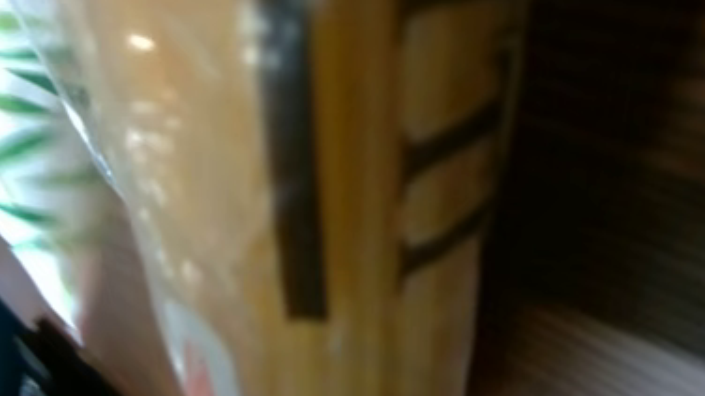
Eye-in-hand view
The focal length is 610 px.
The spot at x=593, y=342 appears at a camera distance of 9.4 centimetres.
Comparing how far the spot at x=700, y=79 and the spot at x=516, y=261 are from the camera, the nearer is the spot at x=700, y=79.
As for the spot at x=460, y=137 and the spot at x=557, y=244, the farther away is the spot at x=557, y=244.
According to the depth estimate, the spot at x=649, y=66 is 6.9 centimetres from the camera.
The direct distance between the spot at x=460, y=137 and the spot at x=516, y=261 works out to 4.9 centimetres.
